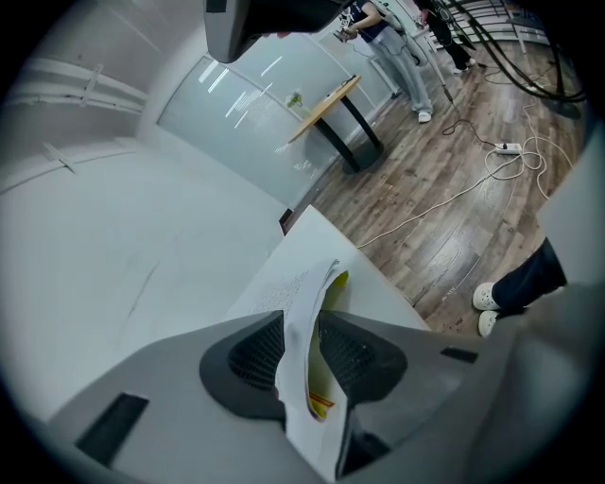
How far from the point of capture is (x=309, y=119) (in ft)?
3.48

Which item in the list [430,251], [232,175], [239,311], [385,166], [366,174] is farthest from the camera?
[232,175]

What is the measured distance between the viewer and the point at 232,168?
1.74m

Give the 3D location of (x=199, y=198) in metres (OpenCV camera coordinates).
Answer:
(-0.971, -0.425, 1.180)

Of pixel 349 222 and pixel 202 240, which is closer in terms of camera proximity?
pixel 202 240

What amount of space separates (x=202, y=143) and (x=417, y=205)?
2.45 metres

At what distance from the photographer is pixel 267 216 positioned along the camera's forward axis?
214.3 centimetres

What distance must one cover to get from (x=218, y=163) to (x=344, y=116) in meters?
1.91

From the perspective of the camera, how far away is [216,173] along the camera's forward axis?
1.70 meters

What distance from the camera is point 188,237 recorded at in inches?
30.06

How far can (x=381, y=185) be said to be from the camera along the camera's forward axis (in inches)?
45.90

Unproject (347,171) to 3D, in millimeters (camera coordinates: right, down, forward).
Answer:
(578, -892, 1629)

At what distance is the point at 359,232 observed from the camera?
1168mm

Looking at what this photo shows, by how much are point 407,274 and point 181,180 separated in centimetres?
213.9

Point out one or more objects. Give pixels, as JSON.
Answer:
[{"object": "curved white pages", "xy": [311, 283]}]

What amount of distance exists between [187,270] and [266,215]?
1.67 m

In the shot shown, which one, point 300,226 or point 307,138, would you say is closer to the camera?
point 300,226

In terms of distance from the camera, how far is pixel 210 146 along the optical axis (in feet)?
4.92
